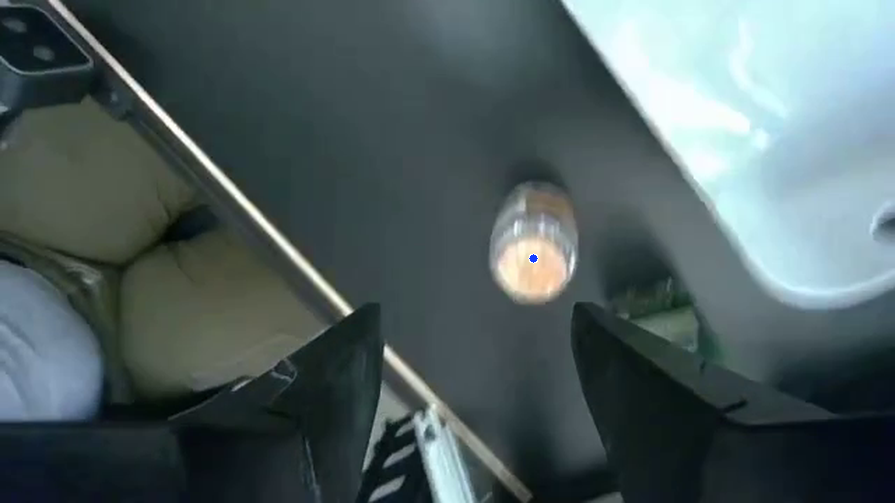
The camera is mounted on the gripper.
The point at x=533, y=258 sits 8.8 centimeters from the gripper's fingertips.
